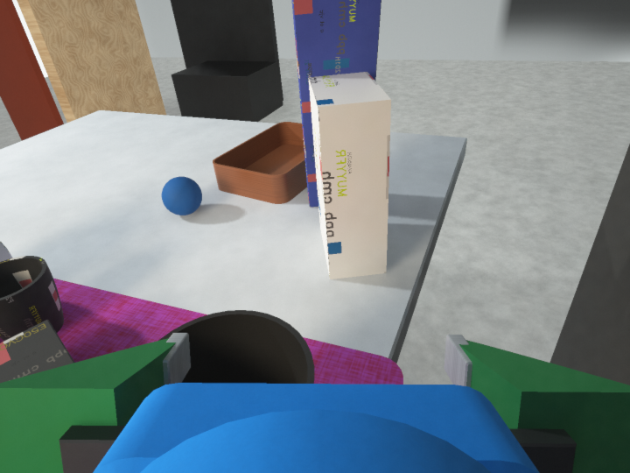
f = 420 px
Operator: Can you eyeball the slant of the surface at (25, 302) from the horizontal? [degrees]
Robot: 86 deg
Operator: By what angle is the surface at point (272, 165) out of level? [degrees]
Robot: 0 deg
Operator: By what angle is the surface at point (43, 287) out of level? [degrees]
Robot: 87 deg
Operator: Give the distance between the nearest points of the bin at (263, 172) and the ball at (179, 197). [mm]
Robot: 36 millimetres
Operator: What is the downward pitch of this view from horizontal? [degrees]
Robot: 34 deg
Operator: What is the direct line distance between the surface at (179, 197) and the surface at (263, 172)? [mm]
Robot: 135 millimetres
